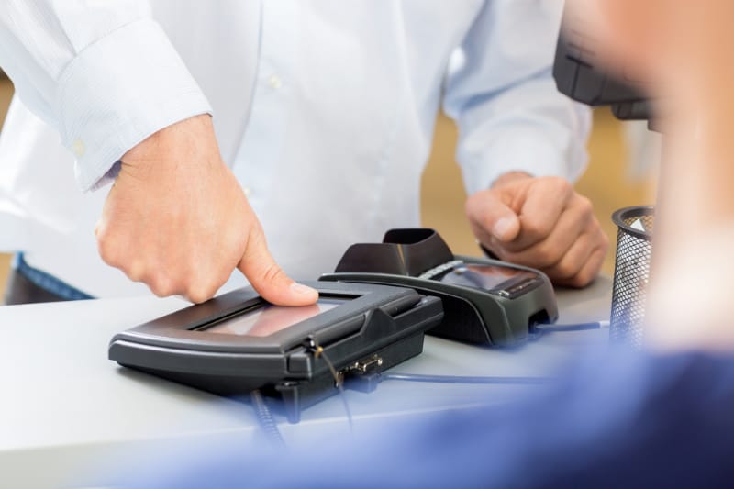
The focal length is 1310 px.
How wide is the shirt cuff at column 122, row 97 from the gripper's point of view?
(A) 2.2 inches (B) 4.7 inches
(B)
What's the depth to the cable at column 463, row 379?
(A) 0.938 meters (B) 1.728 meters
(A)
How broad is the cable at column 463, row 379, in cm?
0.5 centimeters
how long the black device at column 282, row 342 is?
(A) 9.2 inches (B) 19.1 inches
(A)
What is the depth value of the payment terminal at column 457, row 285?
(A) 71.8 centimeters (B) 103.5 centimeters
(B)
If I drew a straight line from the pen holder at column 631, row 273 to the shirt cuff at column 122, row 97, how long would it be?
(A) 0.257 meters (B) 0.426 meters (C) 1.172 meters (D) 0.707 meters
(B)
